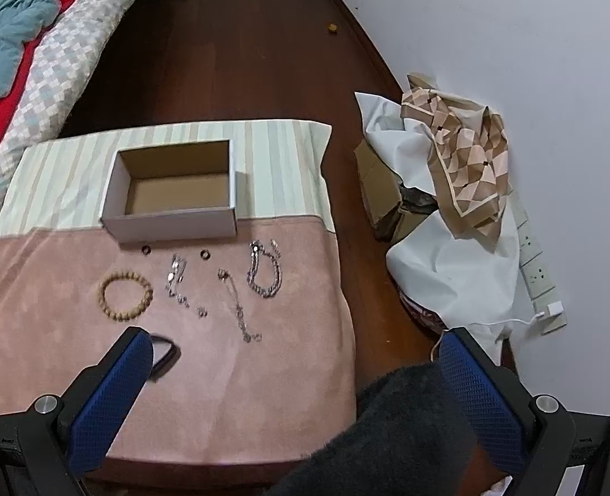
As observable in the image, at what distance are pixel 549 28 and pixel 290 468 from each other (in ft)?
2.934

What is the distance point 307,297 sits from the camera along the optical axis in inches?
16.89

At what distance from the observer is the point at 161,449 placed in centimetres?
32.1

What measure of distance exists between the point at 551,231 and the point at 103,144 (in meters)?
0.920

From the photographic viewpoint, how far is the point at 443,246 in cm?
78.3

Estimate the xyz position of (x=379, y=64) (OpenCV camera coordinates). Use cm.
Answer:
(33.6, -80.5, 134.4)

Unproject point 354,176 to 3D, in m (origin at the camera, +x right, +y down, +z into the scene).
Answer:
(0.159, -0.229, 1.085)

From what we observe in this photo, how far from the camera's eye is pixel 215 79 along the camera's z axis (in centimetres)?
126.0

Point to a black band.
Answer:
(164, 355)

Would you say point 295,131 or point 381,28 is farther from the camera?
point 381,28

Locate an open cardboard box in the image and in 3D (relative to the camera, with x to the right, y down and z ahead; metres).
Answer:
[169,228], at (-0.174, -0.024, 0.418)

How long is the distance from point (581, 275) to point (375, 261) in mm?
558

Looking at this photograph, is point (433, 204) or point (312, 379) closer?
point (312, 379)

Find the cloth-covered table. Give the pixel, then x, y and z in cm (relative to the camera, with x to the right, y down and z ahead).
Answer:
[47,287], at (-36.7, 6.2, 38.8)

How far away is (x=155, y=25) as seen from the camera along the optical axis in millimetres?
1473

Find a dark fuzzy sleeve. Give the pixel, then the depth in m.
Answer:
(354, 477), 0.268 m

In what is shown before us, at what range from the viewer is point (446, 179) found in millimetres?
807

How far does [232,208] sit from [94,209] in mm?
243

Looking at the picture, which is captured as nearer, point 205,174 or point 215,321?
point 215,321

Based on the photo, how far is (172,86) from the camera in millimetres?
1225

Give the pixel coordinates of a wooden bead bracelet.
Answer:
(126,296)

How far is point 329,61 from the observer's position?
4.557 feet
